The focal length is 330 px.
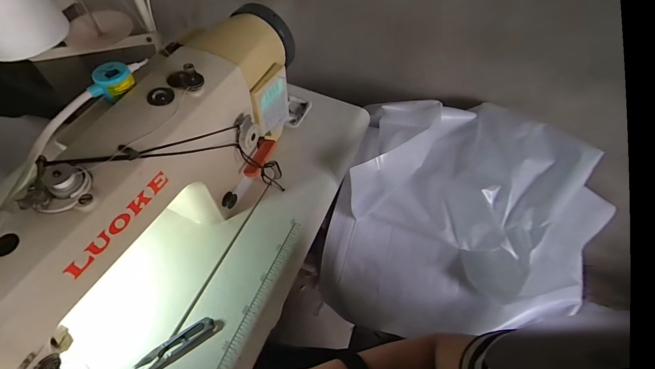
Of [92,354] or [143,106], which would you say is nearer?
[143,106]

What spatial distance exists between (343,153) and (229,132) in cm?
25.4

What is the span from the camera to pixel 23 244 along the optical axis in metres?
0.28

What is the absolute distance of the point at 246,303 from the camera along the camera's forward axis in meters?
0.47

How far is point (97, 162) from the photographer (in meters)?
0.33

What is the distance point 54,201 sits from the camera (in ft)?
0.98

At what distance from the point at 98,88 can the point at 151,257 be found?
236mm

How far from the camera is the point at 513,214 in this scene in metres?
0.68

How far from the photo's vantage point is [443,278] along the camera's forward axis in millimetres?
725

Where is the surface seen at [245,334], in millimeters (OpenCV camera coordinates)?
(-113, 207, 455)

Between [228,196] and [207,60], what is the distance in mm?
203

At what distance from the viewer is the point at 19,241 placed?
11.00 inches

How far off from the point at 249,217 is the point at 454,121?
1.902 feet

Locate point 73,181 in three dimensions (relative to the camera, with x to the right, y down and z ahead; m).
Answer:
(-0.236, -0.003, 0.307)

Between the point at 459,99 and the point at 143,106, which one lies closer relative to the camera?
the point at 143,106

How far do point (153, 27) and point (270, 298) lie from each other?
594mm

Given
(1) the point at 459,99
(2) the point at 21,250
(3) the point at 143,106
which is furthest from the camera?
(1) the point at 459,99

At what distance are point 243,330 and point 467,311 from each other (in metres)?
0.48

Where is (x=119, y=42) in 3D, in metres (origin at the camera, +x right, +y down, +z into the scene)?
(-0.438, -0.298, 0.695)

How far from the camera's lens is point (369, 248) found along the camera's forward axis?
754mm

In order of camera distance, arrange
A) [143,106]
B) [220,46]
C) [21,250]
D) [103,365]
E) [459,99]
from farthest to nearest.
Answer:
[459,99] > [220,46] > [103,365] > [143,106] > [21,250]

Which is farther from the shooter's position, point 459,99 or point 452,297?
point 459,99

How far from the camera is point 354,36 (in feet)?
3.68
